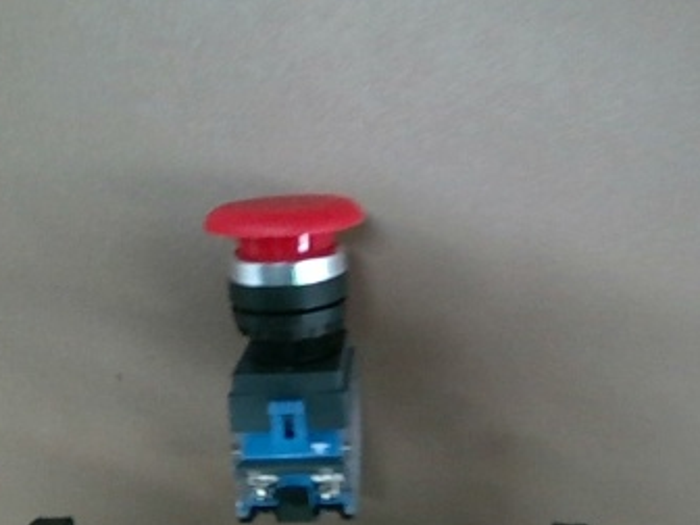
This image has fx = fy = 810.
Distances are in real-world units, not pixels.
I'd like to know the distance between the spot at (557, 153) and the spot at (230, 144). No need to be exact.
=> 9 cm
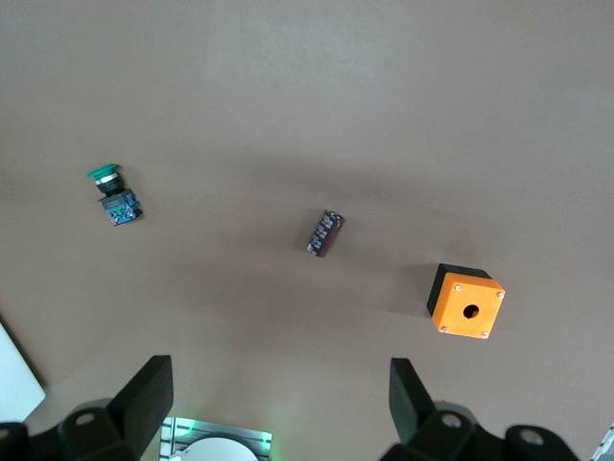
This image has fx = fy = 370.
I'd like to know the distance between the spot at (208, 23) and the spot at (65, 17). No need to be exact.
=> 17 cm
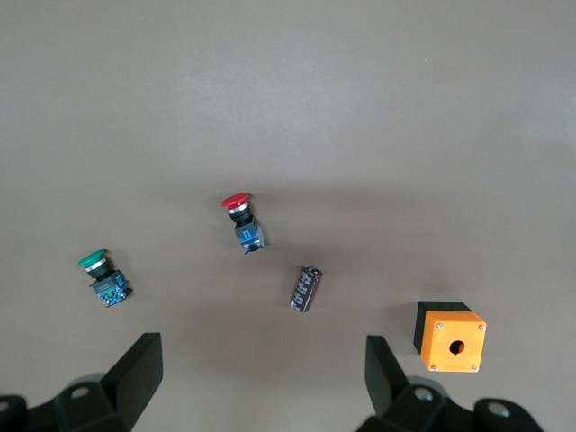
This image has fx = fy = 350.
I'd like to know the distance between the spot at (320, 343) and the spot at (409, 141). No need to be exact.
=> 33 cm
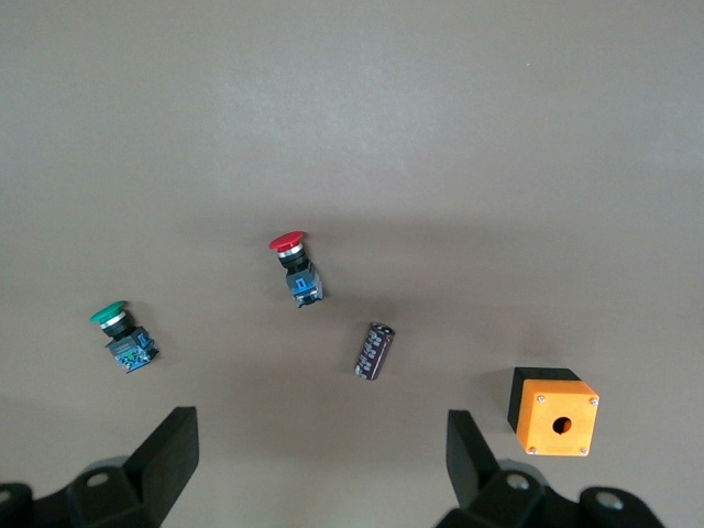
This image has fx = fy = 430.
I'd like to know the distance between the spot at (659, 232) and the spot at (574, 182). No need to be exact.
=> 12 cm
